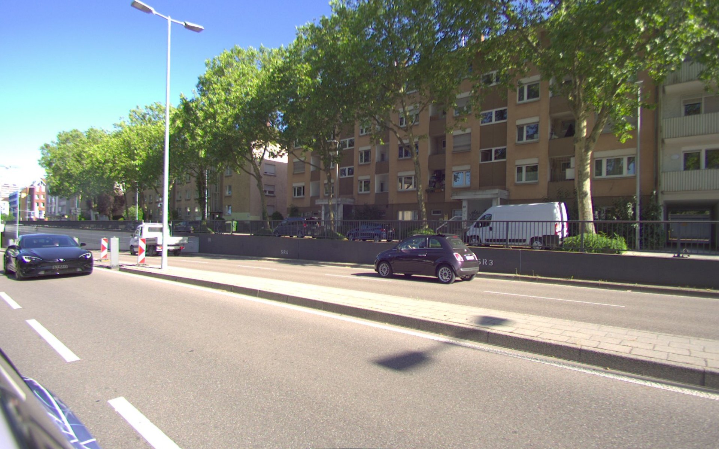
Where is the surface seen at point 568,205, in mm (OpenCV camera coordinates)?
(13292, -1065, 23135)

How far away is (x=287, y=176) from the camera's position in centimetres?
5351

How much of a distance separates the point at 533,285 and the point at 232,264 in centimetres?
1438

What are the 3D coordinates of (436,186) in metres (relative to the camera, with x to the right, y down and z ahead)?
(6.82, -2.99, 30.98)

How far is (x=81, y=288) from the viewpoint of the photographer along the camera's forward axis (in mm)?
9739

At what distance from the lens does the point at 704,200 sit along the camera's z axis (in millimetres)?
21334

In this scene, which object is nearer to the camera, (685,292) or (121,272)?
(685,292)

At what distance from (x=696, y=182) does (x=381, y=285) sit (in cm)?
1876

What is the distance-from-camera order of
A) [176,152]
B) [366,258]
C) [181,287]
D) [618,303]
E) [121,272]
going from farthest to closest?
[176,152]
[366,258]
[121,272]
[181,287]
[618,303]

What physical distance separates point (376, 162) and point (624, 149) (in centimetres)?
1900

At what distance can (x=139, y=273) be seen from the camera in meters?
12.4

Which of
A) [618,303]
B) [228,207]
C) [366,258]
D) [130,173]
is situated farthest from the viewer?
[228,207]

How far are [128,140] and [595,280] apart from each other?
1989 inches

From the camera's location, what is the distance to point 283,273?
1442 centimetres

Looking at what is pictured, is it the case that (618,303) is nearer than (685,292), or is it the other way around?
(618,303)

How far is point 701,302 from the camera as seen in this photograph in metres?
8.59

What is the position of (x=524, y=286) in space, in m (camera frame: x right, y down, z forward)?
(5.18, 1.85, 11.32)

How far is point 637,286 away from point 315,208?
3240 centimetres

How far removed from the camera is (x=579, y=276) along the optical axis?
11815mm

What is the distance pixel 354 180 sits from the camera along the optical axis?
3636 centimetres

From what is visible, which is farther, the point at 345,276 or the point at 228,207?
the point at 228,207

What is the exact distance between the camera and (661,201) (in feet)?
67.9

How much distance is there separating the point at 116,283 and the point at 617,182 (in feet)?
83.8
